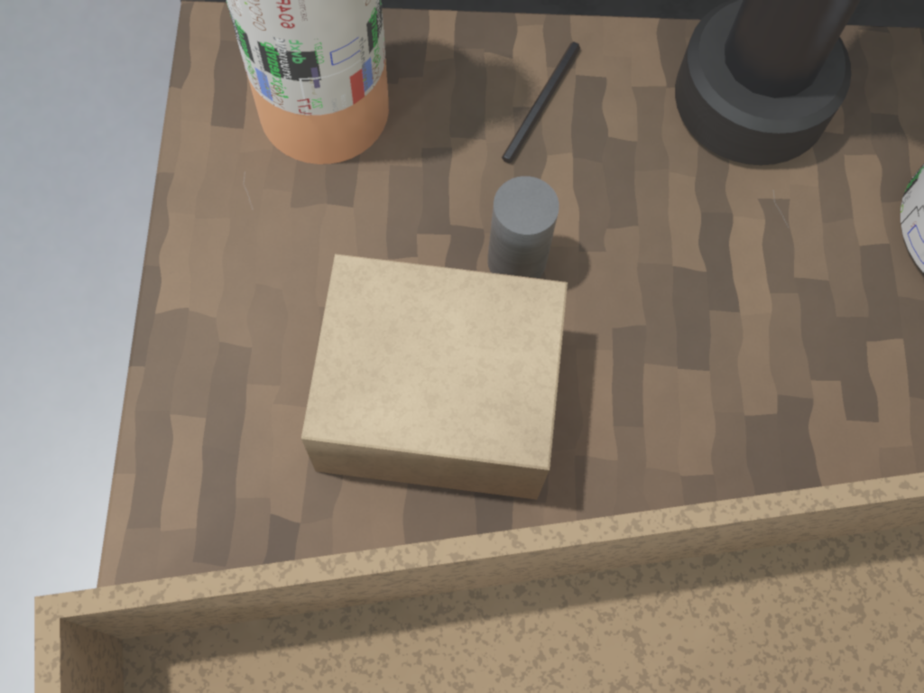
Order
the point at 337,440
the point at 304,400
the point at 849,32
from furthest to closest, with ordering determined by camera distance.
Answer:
1. the point at 849,32
2. the point at 304,400
3. the point at 337,440

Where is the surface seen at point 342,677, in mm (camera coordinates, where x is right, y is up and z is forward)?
(-45, -125, 399)

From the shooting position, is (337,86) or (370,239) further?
(370,239)

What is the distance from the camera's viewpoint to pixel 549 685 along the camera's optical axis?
1.312ft

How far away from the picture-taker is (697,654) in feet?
1.33

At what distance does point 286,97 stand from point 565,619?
0.24m

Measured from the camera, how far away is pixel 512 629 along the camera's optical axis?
0.41 meters

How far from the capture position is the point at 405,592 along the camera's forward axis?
394 millimetres

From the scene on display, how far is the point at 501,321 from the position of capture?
0.40 m

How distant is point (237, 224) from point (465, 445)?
0.16m

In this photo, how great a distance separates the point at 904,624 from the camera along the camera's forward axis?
411 mm

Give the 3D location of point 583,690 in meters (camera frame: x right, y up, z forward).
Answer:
(0.046, -0.130, 0.400)

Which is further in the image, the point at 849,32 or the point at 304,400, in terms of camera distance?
the point at 849,32

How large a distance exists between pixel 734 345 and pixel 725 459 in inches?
2.02

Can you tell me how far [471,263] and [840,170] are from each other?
0.18 m

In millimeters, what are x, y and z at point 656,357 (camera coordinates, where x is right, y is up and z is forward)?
(83, -5, 451)

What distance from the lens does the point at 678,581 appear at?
0.41 m

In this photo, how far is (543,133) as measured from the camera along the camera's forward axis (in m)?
0.49

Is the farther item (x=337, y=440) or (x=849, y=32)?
(x=849, y=32)

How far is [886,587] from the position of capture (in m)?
0.42

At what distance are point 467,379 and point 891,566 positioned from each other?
186 mm

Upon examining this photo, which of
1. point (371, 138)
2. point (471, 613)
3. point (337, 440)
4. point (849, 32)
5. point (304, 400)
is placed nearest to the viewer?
point (337, 440)
